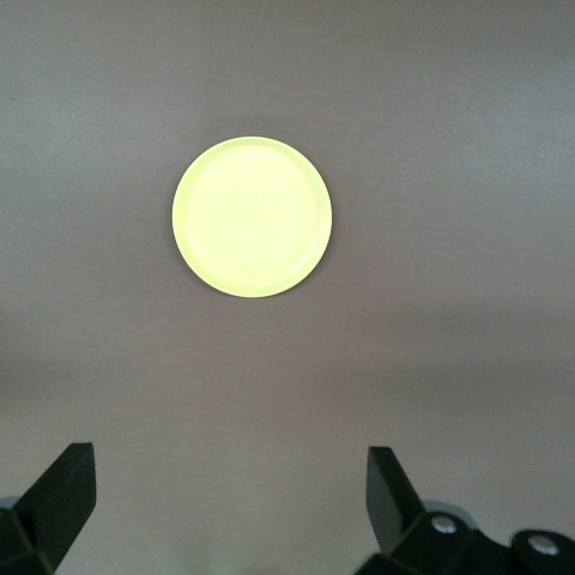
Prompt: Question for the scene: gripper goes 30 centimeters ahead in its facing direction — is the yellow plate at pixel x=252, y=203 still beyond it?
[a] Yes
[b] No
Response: a

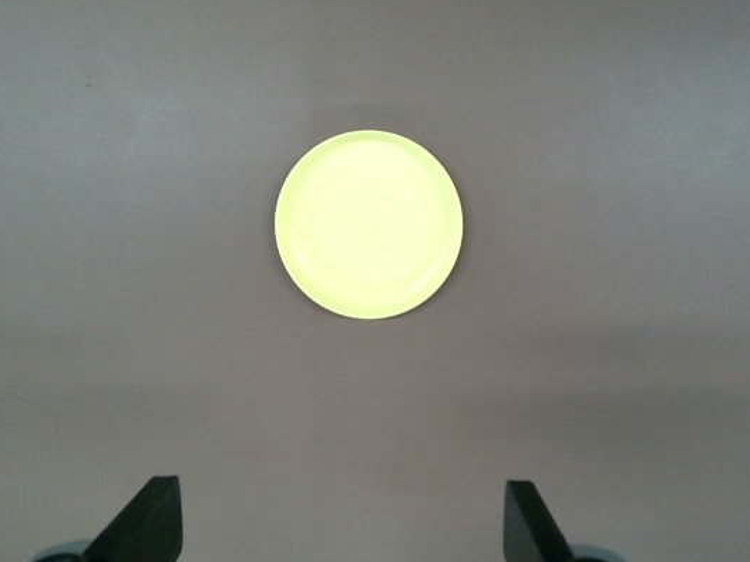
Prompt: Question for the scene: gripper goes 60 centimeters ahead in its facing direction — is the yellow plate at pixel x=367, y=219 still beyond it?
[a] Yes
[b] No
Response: b

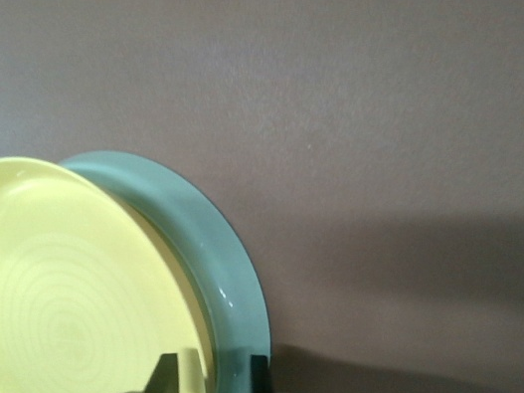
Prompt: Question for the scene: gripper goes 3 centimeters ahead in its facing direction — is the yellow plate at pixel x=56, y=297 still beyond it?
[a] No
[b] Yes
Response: b

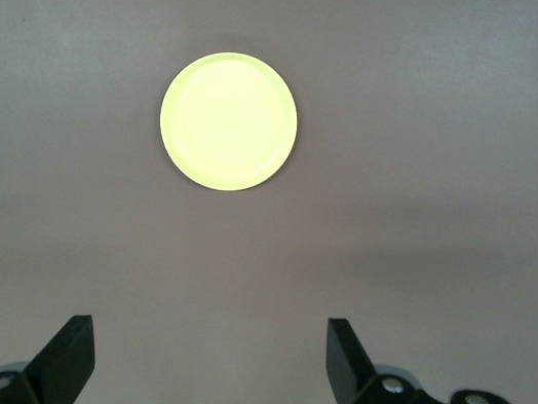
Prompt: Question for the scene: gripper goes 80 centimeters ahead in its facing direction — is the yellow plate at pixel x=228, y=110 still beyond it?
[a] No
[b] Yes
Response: a

